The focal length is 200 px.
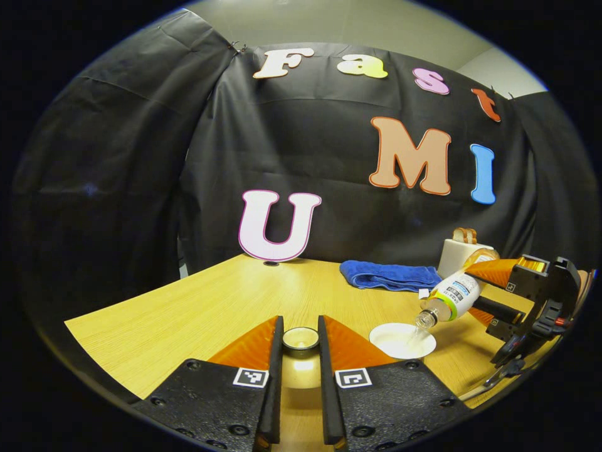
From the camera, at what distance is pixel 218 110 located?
0.676 metres

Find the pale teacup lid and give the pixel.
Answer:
(300,339)

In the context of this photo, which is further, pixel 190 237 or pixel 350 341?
pixel 190 237

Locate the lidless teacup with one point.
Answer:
(402, 341)

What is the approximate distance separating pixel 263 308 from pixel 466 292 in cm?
33.4

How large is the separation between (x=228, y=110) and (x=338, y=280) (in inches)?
34.68

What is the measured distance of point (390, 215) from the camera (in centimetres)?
68.9

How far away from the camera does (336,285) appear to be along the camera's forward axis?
521mm

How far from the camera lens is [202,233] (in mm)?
723

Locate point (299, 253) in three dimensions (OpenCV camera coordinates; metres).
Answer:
(-0.006, 0.112, 0.720)

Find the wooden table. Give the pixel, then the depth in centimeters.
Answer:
[202, 307], 30.2 centimeters

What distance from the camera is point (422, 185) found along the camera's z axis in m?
0.646

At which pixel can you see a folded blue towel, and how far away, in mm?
(390, 275), 537 mm

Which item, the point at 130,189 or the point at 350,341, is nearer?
the point at 350,341

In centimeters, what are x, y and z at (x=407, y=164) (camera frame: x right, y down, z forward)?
(39.4, -26.4, 64.3)

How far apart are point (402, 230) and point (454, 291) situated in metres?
0.564

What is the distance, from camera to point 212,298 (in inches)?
13.86

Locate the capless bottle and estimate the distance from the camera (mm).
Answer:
(453, 295), 165 mm

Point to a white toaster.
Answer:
(461, 251)

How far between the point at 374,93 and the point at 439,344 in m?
0.956

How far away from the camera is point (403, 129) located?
621 mm

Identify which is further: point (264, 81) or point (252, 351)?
point (264, 81)

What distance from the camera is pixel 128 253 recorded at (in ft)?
1.604
